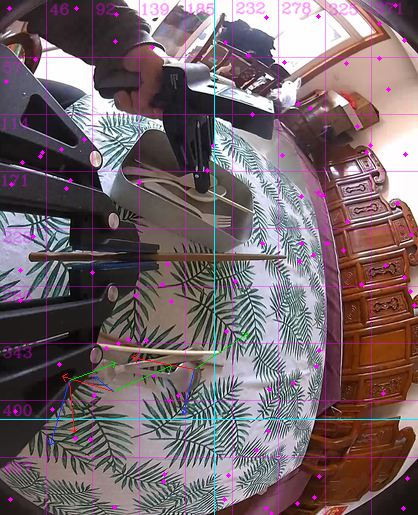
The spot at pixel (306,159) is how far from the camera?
1.37 m
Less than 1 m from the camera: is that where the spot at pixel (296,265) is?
Yes
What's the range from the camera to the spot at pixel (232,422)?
0.23 m
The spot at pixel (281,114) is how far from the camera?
1.34 m
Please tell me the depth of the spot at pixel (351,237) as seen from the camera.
1.07 m
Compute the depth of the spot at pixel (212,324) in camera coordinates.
0.27 m
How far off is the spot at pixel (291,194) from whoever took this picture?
0.58 m
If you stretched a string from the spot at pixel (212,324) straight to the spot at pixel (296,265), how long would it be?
0.30 m
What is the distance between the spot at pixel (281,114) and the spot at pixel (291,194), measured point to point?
1.39 m
